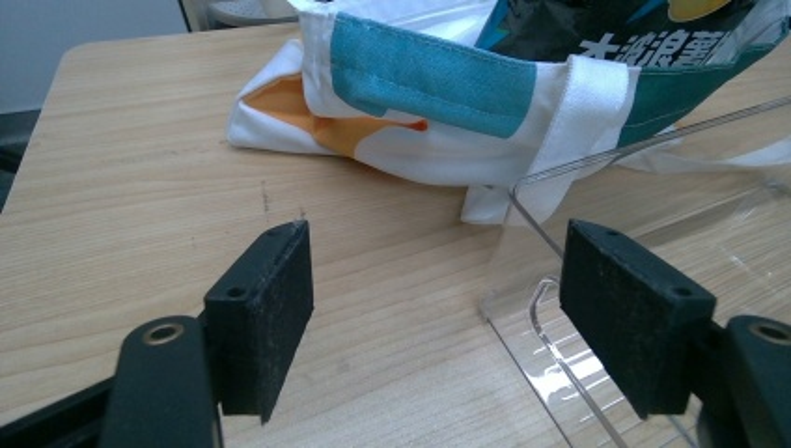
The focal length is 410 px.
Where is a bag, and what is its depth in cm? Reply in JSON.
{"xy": [383, 94], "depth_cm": 18.1}
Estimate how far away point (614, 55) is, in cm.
20.1
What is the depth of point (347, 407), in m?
0.18
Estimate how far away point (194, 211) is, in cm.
25.0
